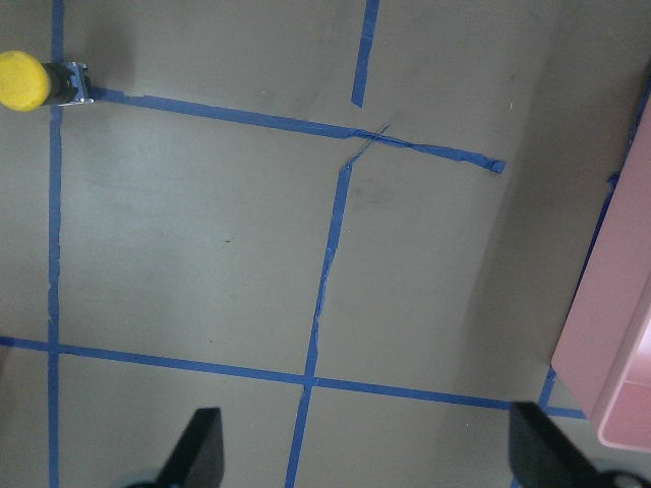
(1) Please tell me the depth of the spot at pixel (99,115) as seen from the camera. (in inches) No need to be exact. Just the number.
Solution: 15
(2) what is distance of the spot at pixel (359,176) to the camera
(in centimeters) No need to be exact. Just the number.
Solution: 41
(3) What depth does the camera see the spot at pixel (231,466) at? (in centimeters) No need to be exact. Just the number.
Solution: 48
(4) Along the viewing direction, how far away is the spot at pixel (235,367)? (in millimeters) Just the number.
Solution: 450
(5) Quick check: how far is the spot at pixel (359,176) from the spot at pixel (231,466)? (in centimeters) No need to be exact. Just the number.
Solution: 32
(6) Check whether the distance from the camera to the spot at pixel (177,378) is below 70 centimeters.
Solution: yes
